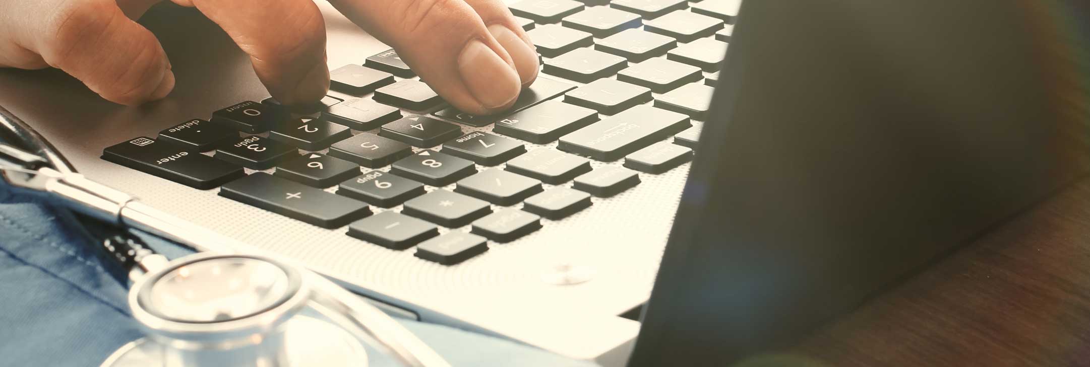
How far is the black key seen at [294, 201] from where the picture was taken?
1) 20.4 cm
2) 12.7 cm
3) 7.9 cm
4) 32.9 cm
4
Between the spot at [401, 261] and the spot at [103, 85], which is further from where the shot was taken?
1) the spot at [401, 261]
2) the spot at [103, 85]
2
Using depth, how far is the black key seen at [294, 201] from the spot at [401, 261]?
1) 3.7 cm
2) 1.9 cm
1
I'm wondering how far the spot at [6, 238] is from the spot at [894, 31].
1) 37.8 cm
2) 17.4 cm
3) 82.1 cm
2
